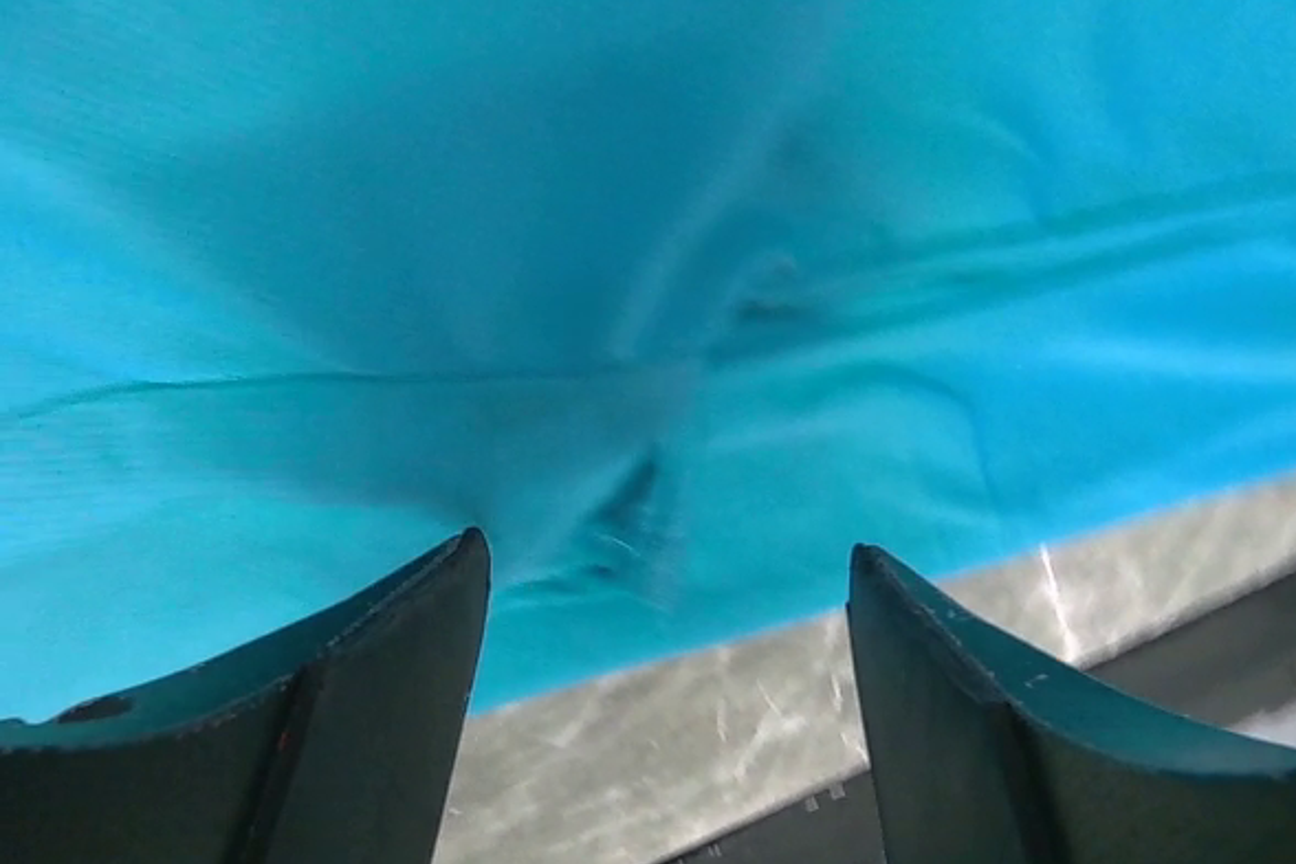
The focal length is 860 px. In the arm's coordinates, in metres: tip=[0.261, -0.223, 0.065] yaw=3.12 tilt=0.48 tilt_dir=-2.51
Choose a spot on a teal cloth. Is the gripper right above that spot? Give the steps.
Teal cloth: at (687, 258)
Spot straight below the gripper: (592, 421)
Gap right in the image ≈ 0.021 m
Gap up in the image ≈ 0.034 m
Image right, in the arm's axes = (cos(yaw), sin(yaw)) = (cos(3.12), sin(3.12)) = (-1.000, 0.022)
Image up, in the arm's axes = (-sin(yaw), cos(yaw)) = (-0.022, -1.000)
Move = gap right · image right + gap up · image up = 0.021 · (-1.000, 0.022) + 0.034 · (-0.022, -1.000) = (-0.022, -0.034) m
Target = tip + move = (0.261, -0.223) + (-0.022, -0.034) = (0.239, -0.257) m
Length of the move = √((-0.022)² + (-0.034)²) = 0.040 m
Lined up (within 0.02 m)? 0.040 ≥ 0.02, so no
